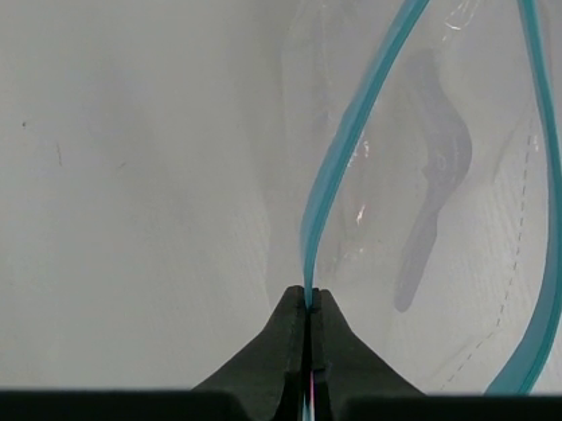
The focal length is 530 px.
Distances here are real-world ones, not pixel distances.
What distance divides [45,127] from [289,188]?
17.0 centimetres

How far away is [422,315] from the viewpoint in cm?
31.0

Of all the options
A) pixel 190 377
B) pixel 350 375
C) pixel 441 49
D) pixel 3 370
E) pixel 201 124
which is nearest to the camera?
pixel 350 375

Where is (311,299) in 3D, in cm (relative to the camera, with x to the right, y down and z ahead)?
(0.8, 2.3, 13.3)

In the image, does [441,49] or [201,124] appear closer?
[441,49]

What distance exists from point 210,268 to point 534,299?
0.654 feet

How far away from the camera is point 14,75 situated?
1.181 feet

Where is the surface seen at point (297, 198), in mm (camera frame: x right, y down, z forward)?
(11, -7, 321)

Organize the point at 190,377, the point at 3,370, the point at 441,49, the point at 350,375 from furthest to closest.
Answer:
1. the point at 3,370
2. the point at 190,377
3. the point at 441,49
4. the point at 350,375

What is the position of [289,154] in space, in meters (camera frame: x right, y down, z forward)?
(0.006, -0.034, 0.319)

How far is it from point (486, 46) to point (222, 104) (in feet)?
0.51

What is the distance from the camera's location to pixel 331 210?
0.32m

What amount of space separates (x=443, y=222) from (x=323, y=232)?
0.07m

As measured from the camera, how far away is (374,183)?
306 mm

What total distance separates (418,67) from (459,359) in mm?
174

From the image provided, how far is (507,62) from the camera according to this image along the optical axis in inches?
10.95

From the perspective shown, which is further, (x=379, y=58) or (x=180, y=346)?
(x=180, y=346)

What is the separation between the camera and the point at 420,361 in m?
0.31

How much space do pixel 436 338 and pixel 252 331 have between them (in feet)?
0.39

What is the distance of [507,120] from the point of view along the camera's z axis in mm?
282

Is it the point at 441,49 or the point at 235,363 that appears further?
the point at 441,49

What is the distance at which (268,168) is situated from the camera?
1.061 feet

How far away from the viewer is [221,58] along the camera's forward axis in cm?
32.2
